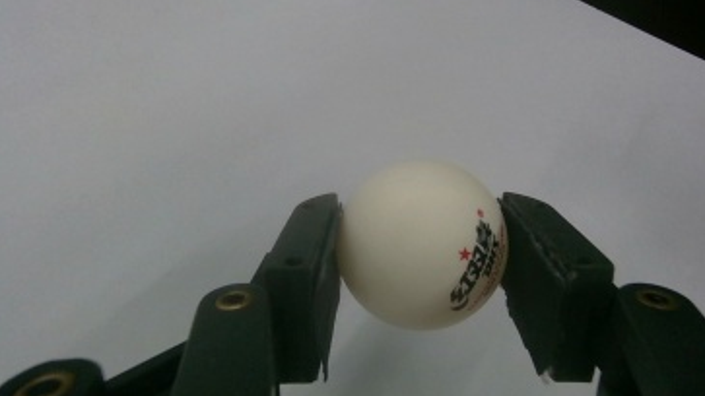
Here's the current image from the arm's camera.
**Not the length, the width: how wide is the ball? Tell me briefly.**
1.3in or so.

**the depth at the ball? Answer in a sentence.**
It's about 2.8in away.

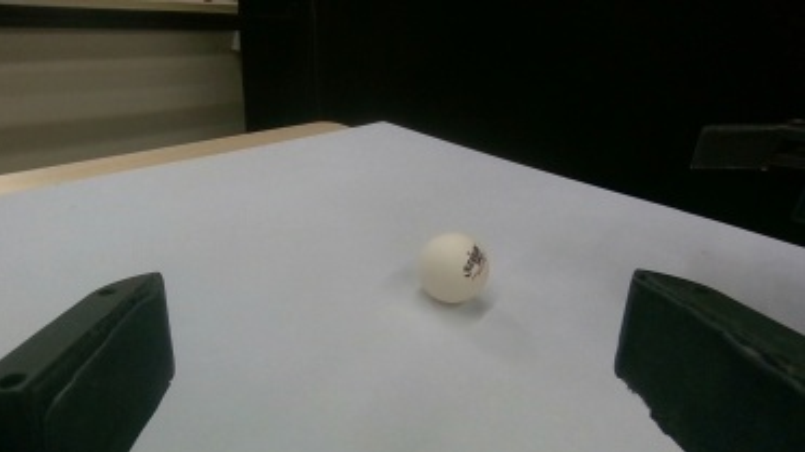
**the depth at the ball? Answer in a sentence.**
It's about 9.8in away.

